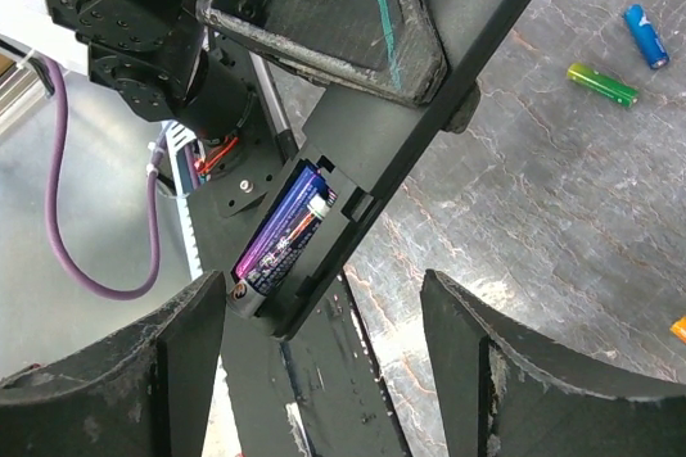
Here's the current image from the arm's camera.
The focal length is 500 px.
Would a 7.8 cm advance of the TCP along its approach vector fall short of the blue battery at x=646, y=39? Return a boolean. true
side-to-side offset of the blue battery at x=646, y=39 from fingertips right by 7.4 in
